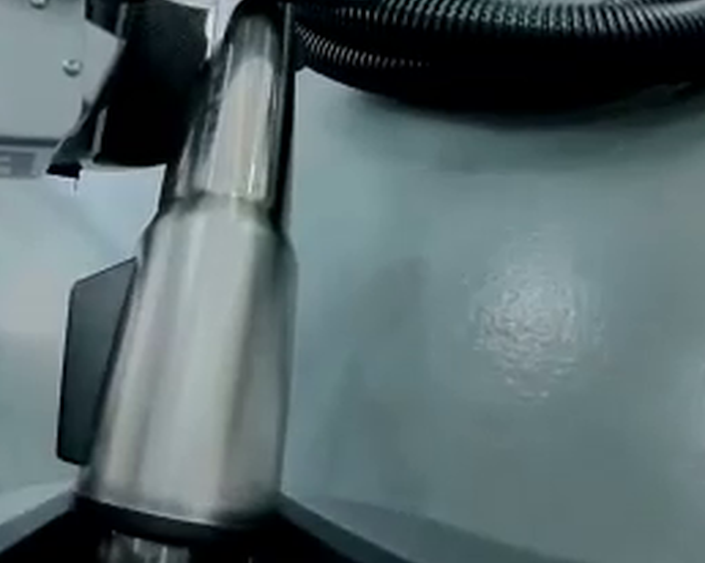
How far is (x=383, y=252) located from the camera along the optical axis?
0.243m

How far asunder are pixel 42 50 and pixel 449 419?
20.0 cm

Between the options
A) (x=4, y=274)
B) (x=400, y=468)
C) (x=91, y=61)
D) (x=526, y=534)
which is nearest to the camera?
(x=91, y=61)

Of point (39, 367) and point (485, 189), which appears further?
point (39, 367)

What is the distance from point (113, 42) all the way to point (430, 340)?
0.587 ft

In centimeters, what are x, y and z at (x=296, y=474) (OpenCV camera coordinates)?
(-2.2, 9.1, 18.7)

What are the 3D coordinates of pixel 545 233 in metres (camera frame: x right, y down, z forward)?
(0.097, -0.023, 0.216)

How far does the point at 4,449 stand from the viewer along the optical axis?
0.794ft

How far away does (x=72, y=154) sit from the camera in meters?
0.132

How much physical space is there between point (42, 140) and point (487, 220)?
211 millimetres

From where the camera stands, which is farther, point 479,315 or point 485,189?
point 485,189

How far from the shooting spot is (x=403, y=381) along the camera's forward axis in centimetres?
19.9

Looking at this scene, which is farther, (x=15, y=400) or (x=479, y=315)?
(x=15, y=400)

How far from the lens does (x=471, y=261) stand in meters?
0.222

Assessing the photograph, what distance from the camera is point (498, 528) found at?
0.154m

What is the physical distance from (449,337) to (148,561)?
0.528 ft

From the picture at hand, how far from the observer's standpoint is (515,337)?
0.636 ft

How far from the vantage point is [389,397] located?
196 mm

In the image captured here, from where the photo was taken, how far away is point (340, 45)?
297 millimetres

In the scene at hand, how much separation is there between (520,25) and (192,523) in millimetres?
291

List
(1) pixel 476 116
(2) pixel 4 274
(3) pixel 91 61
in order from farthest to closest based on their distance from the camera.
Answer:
(2) pixel 4 274 → (1) pixel 476 116 → (3) pixel 91 61

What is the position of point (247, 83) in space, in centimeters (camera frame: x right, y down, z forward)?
(-2.9, -6.2, 12.0)

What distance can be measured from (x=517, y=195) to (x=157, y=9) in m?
0.200
